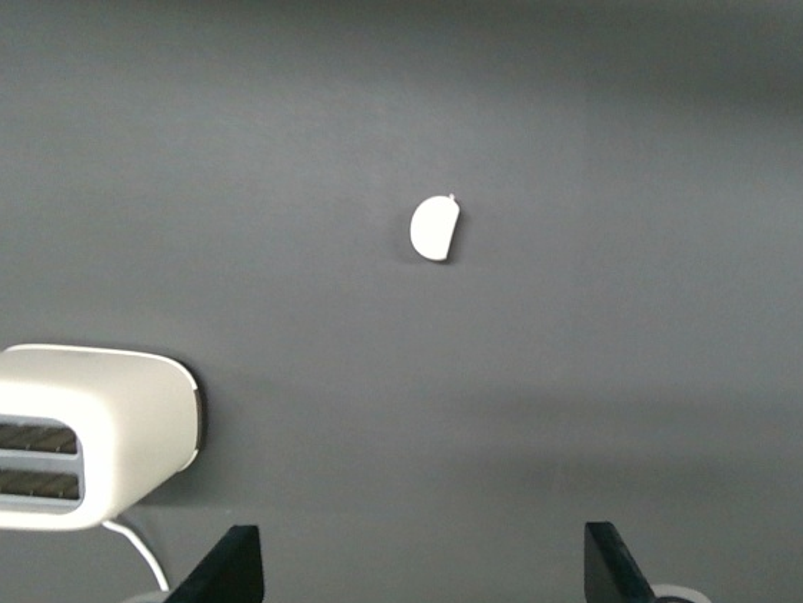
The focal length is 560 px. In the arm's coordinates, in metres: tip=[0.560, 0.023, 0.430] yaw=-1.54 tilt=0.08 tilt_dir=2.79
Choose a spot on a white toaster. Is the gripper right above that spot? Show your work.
White toaster: at (83, 428)
Where the gripper would land: (462, 341)
Offset right in the image ~ -0.306 m
Offset up in the image ~ -0.044 m
Image right, in the arm's axes = (cos(yaw), sin(yaw)) = (cos(-1.54), sin(-1.54)) = (0.031, -1.000)
Image up, in the arm's axes = (-sin(yaw), cos(yaw)) = (1.000, 0.031)
Move = offset right * image right + offset up * image up = -0.306 * (0.031, -1.000) + (-0.044) * (1.000, 0.031) = (-0.053, 0.305) m
New position = tip + move = (0.560, 0.023) + (-0.053, 0.305) = (0.507, 0.328) m
Length of the move = sqrt((-0.053)**2 + 0.305**2) = 0.310 m
Lined up (within 0.02 m)? 0.310 >= 0.02, so no
